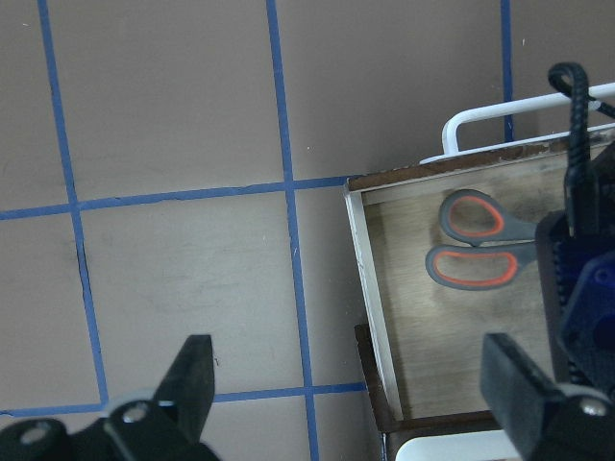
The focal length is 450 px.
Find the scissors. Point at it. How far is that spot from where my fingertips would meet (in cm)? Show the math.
Where the fingertips would meet: at (347, 338), depth ≈ 15.9 cm
Scissors: at (503, 261), depth ≈ 37.4 cm
Ahead = object depth − fingertip depth = 37.4 − 15.9 = 21.5 cm
Right of the fingertips ≈ 14.5 cm
Down from the fingertips ≈ -1.2 cm
Distance = √(ahead² + right² + down²) = √(21.5² + 14.5² + (-1.2)²) = 26.0 cm
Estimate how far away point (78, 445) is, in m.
0.096
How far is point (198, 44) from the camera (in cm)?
47.2
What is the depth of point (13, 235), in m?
0.499
